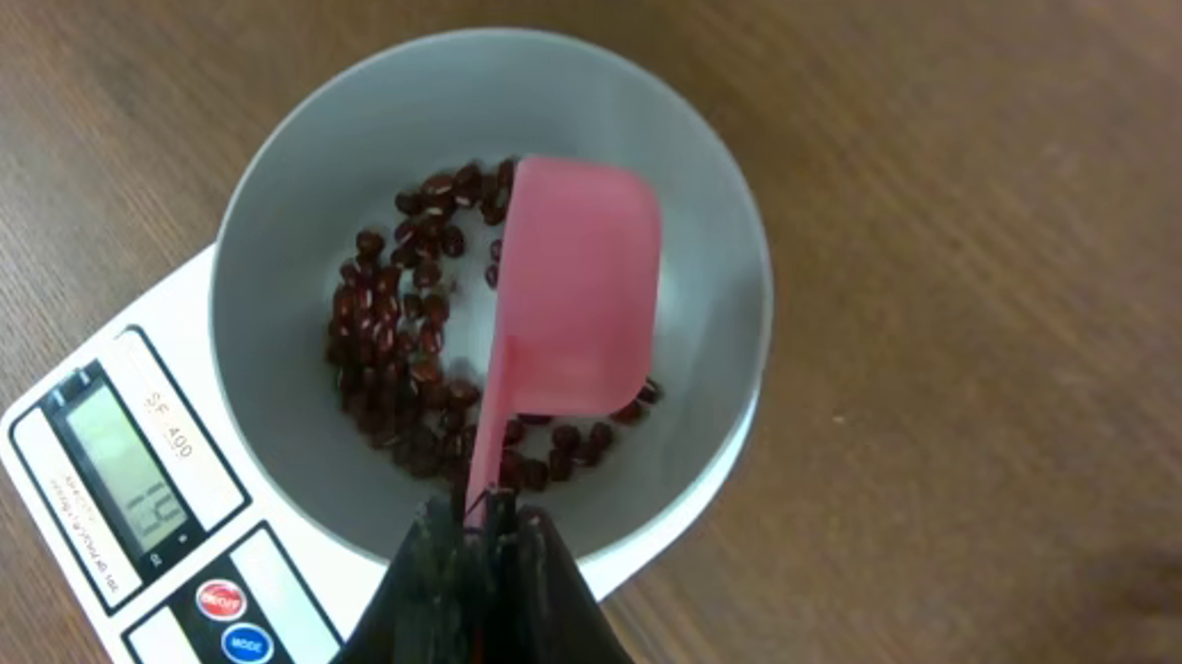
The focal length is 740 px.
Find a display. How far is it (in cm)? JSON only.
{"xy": [106, 434], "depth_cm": 22.4}
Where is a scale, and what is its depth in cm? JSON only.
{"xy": [222, 592], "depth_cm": 21.0}
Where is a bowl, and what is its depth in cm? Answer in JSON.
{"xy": [487, 96], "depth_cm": 18.7}
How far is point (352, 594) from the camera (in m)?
0.20
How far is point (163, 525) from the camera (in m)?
0.22
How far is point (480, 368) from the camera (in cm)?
19.6
